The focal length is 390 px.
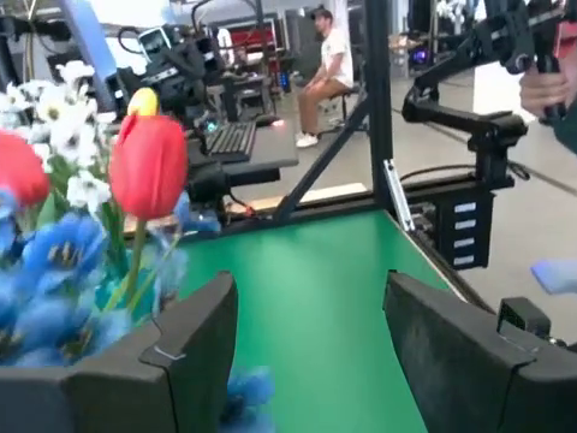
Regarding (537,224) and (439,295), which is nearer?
(439,295)

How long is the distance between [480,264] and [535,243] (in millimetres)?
1617

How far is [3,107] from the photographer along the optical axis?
361mm

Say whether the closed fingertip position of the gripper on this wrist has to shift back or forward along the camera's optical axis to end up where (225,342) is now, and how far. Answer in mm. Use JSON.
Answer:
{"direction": "back", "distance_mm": 21}

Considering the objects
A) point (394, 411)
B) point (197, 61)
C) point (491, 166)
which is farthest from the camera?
point (491, 166)

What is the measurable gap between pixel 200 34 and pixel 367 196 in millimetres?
475

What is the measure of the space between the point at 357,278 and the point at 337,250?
0.324 ft

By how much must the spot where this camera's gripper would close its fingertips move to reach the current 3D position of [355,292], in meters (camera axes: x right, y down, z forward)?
(0.093, 0.095, 0.477)

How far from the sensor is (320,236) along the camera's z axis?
2.516 feet

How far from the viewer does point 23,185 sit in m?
0.21

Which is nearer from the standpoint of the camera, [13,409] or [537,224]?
[13,409]

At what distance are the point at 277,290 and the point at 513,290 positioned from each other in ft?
5.50

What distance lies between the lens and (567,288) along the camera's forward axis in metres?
0.79

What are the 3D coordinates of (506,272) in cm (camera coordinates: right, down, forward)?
(110.8, 28.4, 199.0)

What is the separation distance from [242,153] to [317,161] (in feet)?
1.15

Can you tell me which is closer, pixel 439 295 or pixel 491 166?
pixel 439 295

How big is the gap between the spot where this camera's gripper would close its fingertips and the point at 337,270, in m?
0.55

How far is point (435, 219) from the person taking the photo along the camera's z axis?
2.751ft

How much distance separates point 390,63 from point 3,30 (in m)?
0.98

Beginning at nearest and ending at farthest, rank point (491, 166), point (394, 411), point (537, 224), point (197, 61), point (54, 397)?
1. point (54, 397)
2. point (394, 411)
3. point (197, 61)
4. point (491, 166)
5. point (537, 224)

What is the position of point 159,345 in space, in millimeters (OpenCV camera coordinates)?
(-21, 21, 63)

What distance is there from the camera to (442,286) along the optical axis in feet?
1.87

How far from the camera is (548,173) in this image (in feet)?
9.77

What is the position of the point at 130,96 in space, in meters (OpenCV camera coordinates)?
(-0.238, -0.180, 0.579)

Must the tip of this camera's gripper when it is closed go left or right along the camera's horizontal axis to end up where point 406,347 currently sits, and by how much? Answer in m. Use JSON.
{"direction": "right", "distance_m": 0.021}

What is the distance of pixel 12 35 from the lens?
0.99 meters

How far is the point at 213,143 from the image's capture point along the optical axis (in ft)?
3.92
